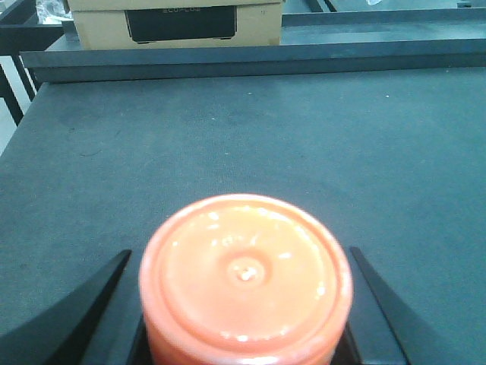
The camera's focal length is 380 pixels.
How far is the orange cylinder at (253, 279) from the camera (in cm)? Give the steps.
Real span ~ 4.8 cm
Endpoints: (139, 279), (351, 279)
Apparent span = 351 - 139 = 212 px
Depth = focal length * real span / apparent span = 380 * 4.8 / 212 = 8.6 cm
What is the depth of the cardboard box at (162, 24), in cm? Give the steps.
Real span ~ 44.2 cm
Endpoints: (75, 24), (280, 24)
Apparent span = 280 - 75 = 205 px
Depth = focal length * real span / apparent span = 380 * 44.2 / 205 = 81.9 cm
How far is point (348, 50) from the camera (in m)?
0.880
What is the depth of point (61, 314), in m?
0.081
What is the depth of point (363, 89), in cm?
87.0
